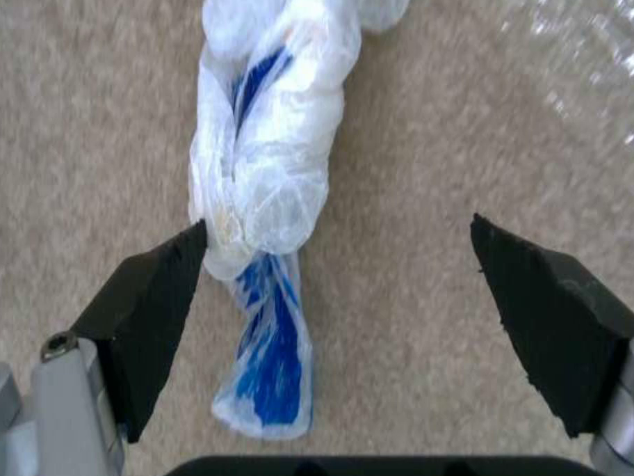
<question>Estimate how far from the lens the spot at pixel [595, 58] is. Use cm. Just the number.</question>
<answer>11.3</answer>
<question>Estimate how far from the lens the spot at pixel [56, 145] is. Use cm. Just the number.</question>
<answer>16.0</answer>
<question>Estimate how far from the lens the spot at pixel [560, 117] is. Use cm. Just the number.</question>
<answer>11.7</answer>
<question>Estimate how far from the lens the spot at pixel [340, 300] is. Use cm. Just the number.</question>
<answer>14.1</answer>
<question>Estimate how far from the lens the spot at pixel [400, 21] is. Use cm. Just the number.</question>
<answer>12.5</answer>
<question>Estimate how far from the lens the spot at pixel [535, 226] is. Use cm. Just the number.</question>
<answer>12.2</answer>
